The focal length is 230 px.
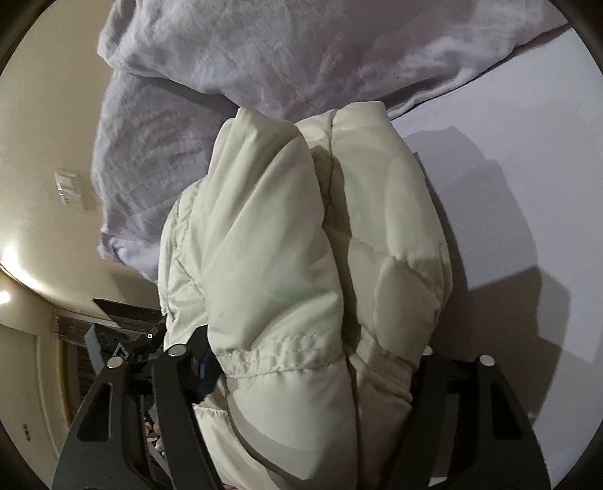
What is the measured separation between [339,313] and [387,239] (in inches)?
1.14

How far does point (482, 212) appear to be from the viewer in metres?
0.108

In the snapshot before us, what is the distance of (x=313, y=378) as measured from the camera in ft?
0.198

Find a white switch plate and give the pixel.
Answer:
(70, 192)

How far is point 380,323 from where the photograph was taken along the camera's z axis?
0.065m

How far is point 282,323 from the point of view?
66 mm

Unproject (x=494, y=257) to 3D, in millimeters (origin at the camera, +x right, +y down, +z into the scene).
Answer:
(109, 8, 98)

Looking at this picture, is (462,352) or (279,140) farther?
(462,352)

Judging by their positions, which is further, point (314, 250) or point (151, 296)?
point (151, 296)

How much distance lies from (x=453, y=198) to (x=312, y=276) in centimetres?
11.8

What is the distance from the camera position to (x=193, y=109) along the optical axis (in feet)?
0.776

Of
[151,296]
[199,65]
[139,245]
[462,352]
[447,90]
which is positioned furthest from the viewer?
[151,296]

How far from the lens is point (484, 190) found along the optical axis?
0.108 meters

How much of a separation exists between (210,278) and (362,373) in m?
0.061

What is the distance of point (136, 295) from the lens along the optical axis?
1.034 m

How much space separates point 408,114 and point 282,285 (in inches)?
7.30

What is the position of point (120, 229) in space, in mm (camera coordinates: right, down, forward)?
(-386, -30, 389)

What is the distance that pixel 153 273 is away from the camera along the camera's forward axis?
0.502 meters
